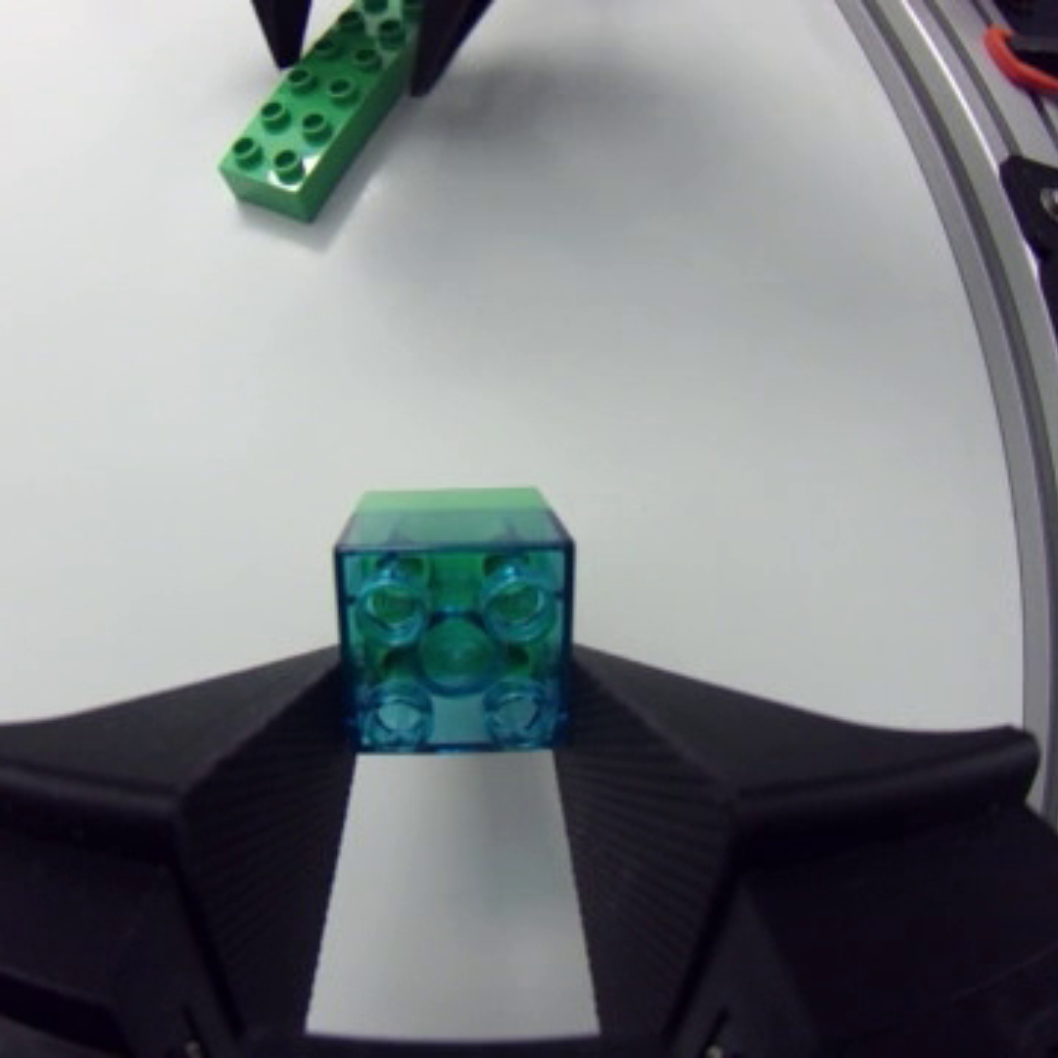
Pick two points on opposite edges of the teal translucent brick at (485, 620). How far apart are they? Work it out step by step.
True size ≈ 3.2 cm
Edge pixels: (339, 620), (571, 620)
Size in pixels = 571 - 339 = 232 px
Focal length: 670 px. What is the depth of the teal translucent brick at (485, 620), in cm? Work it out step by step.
Depth = focal length · true size / size in pixels = 670 · 3.2 / 232 = 9.2 cm
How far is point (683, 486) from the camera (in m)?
0.179
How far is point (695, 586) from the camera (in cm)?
17.5
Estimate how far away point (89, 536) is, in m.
0.183
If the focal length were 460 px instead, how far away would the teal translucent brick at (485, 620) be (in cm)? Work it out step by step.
Depth = focal length · true size / size in pixels = 460 · 3.2 / 232 = 6.3 cm
